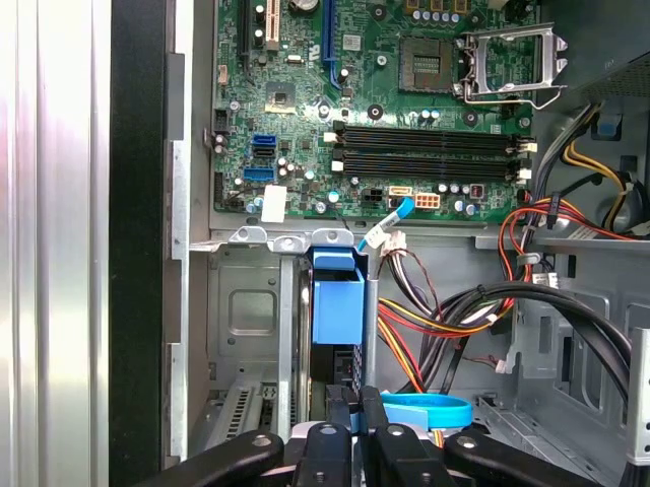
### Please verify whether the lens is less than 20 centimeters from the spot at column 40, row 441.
No

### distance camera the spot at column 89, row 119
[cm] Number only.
31

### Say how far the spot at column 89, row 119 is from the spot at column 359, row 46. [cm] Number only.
22

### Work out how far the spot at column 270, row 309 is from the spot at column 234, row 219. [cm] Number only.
8

